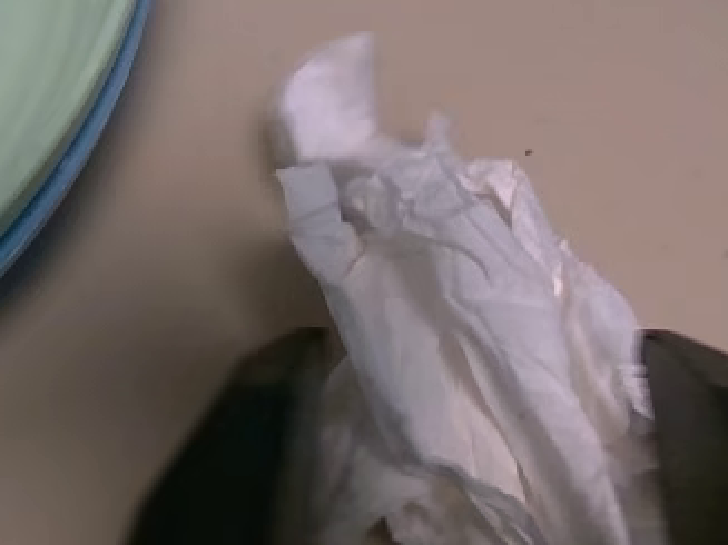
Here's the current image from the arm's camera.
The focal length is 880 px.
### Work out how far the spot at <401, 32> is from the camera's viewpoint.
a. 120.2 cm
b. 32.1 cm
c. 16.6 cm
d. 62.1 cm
c.

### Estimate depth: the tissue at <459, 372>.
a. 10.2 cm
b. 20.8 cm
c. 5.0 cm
a.

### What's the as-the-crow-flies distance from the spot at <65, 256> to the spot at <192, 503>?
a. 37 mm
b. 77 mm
b.

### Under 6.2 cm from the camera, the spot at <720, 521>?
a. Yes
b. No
b.

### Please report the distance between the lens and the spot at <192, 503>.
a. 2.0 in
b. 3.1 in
b.

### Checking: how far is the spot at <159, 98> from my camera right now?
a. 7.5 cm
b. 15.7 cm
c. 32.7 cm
b.

